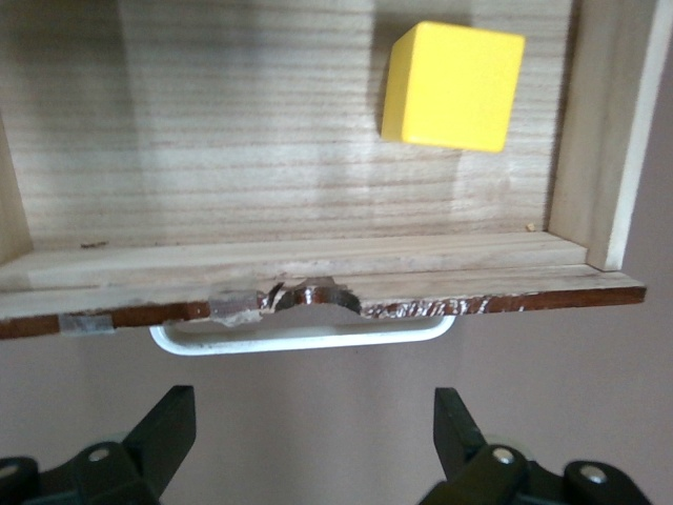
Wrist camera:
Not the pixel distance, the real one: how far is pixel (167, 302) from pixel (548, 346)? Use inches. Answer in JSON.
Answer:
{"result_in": 14.7}
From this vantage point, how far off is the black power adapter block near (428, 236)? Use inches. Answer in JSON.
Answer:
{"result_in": null}
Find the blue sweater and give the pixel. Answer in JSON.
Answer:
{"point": null}
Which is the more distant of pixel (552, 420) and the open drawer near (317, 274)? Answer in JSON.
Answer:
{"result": "pixel (552, 420)"}
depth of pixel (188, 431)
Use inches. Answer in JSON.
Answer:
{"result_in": 5.8}
